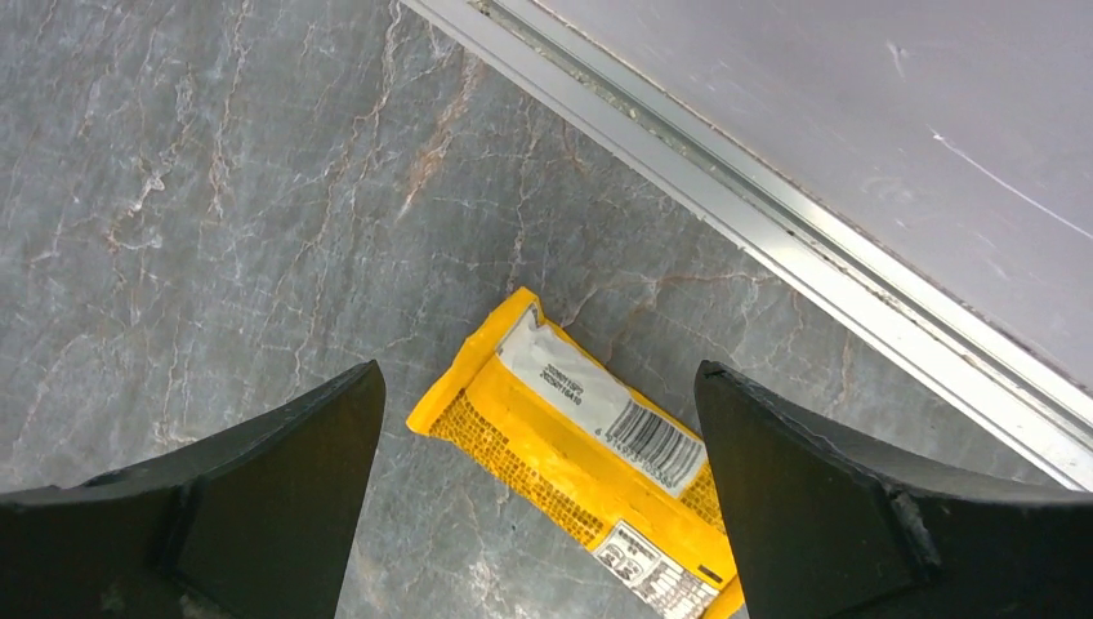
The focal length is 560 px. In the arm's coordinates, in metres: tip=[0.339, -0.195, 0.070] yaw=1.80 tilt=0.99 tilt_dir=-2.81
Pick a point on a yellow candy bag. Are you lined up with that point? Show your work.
Yellow candy bag: at (571, 437)
Where the gripper would land, going straight down: (555, 372)
Gap right in the picture ≈ 0.005 m
Gap up in the picture ≈ -0.022 m
Picture right, in the arm's axes = (cos(yaw), sin(yaw)) = (cos(1.80), sin(1.80)) = (-0.227, 0.974)
Picture up, in the arm's axes = (-sin(yaw), cos(yaw)) = (-0.974, -0.227)
Move = gap right × picture right + gap up × picture up = 0.005 × (-0.227, 0.974) + (-0.022) × (-0.974, -0.227) = (0.020, 0.010) m
Goal = tip + move = (0.339, -0.195) + (0.020, 0.010) = (0.359, -0.185) m
Distance to move = √(0.020² + 0.010²) = 0.022 m
Lined up (within 0.02 m)? 0.022 ≥ 0.02, so no
